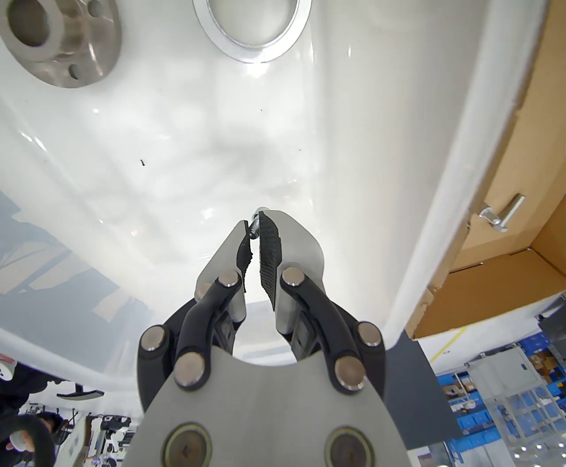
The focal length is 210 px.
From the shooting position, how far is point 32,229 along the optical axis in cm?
16.4

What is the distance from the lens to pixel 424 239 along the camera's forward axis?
68mm

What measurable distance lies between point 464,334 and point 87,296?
4.210 metres

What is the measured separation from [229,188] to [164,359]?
11.3cm

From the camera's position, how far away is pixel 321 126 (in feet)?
0.426

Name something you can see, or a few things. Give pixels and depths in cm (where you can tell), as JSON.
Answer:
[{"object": "box", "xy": [531, 132]}, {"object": "small screw", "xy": [254, 220]}, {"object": "white tray", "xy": [310, 132], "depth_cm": 13.2}]

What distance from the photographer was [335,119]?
0.128m

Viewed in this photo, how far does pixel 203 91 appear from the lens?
0.369 ft

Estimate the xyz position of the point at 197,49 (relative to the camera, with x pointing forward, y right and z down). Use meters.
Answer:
(0.100, -0.035, -0.086)

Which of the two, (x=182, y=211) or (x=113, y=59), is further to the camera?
(x=182, y=211)

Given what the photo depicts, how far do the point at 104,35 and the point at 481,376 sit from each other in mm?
6685

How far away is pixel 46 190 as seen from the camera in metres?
0.143

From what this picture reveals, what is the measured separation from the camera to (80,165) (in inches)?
5.28

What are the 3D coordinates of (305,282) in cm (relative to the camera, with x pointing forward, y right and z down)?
(8.4, 1.4, 2.3)

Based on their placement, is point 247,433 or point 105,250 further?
point 105,250

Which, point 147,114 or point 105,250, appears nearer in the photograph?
point 147,114

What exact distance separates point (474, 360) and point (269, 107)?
21.597 ft

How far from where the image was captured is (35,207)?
15.1 cm
